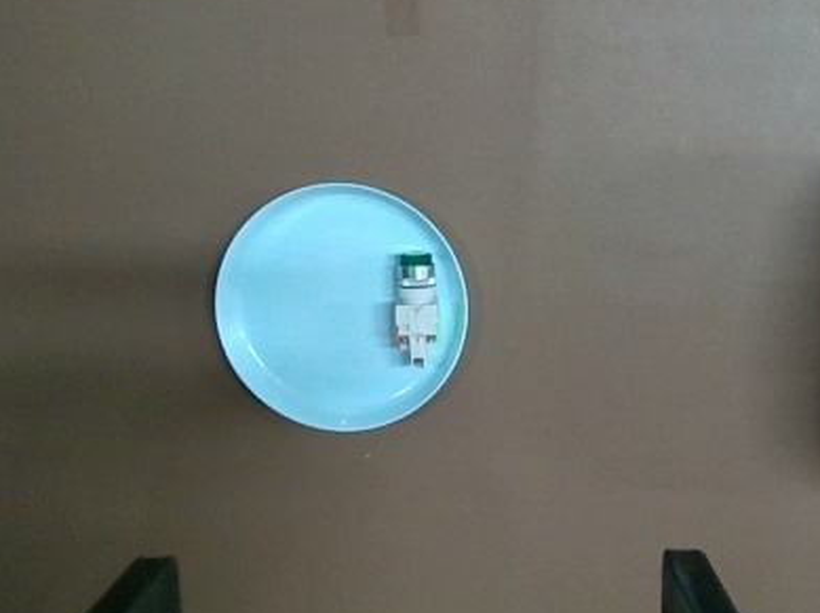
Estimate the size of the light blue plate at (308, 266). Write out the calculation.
True size ~ 18.5 cm
Edges: (216, 307), (466, 307)
Size in pixels = 466 - 216 = 250 px
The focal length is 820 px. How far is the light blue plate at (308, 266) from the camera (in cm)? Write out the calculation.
Depth = focal length * true size / size in pixels = 820 * 18.5 / 250 = 60.7 cm
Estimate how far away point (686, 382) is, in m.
0.618
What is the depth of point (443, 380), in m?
0.604
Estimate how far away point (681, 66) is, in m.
0.582
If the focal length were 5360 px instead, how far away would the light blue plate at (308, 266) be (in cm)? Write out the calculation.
Depth = focal length * true size / size in pixels = 5360 * 18.5 / 250 = 396.6 cm
